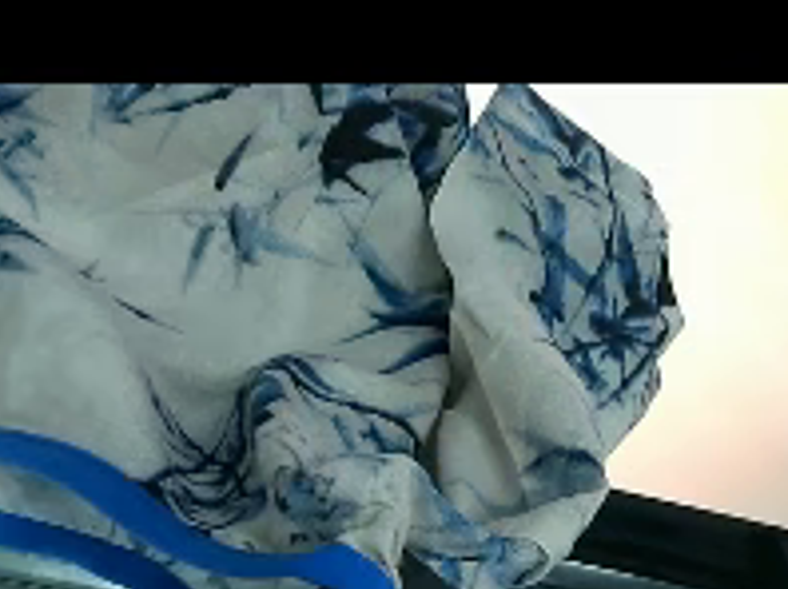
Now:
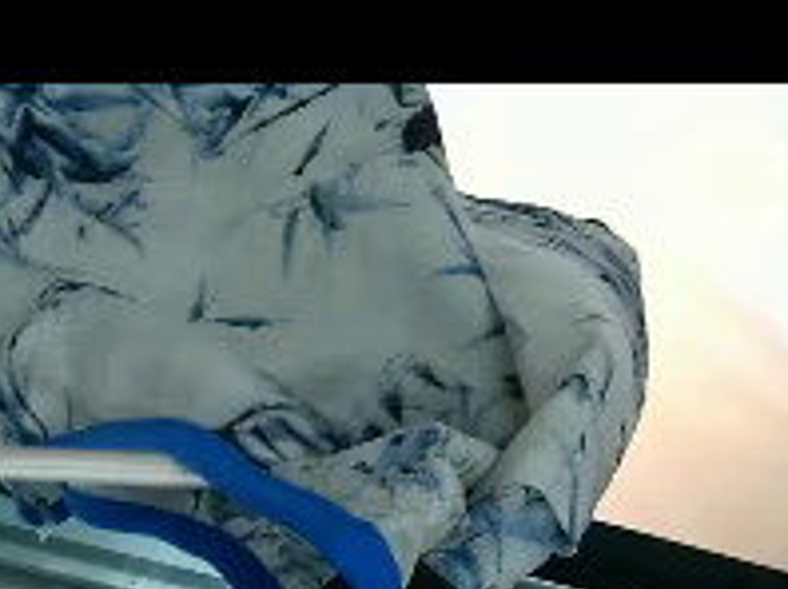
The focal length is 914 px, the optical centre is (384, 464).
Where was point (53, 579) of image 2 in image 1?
[44, 586]
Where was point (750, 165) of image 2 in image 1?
out of view
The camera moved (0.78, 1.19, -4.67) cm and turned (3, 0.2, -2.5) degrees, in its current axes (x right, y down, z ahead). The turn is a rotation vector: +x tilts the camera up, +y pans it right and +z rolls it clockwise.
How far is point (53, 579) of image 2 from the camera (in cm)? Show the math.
Same point in image 1: (44, 586)
Lens distortion: small
Corrected for the turn = (44, 586) rotated by (-3, -0.2, 2.5) degrees = (32, 620)
Disparity in y = 620 - 579 = 41 px
Pixels from centre = 620 - 464 = 156 px
Depth = (focal length * move down - pixels from centre * move ahead) / disparity = (914 * 1.19 - 156 * (-4.67)) / 41 = (1087.66 - (-728.52)) / 41 = 1816.18 / 41 = 44.3 cm
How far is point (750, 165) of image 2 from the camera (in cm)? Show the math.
Same point in image 1: out of view, so can't triangulate
Depth by eye ~ 37.5 cm
